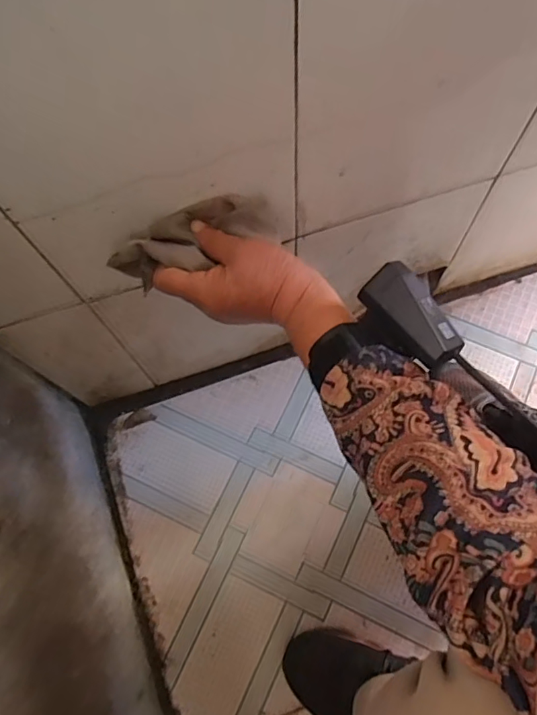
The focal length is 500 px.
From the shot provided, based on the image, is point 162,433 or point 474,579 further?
point 162,433

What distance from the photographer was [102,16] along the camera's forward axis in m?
0.247

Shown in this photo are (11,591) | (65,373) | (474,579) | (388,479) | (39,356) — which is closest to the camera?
(474,579)

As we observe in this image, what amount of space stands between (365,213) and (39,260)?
28.2 cm

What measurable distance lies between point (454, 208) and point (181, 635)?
566 mm

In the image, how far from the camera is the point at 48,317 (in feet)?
1.493

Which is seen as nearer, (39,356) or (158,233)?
(158,233)

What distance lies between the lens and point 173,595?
1.944ft

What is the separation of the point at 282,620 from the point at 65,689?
0.270 metres

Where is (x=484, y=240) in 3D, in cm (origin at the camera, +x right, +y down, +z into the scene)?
(25.7, -13.9, 60.4)

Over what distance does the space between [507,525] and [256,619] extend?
1.451 ft

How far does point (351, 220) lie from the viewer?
0.470m

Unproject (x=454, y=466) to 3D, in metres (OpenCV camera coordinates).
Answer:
(0.095, 0.056, 0.251)

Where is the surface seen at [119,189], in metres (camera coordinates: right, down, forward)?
(-0.103, -0.115, 0.350)

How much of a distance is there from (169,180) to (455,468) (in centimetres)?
26.7

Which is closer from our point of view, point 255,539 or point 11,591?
point 11,591

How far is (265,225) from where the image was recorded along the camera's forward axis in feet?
1.290

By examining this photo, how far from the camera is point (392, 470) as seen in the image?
0.890 ft

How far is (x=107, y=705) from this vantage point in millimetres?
438

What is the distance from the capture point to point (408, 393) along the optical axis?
0.288 m

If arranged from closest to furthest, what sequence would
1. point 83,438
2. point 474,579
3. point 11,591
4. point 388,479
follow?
point 474,579 → point 388,479 → point 11,591 → point 83,438

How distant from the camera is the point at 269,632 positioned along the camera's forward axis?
0.576 metres

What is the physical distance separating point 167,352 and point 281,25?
394 mm
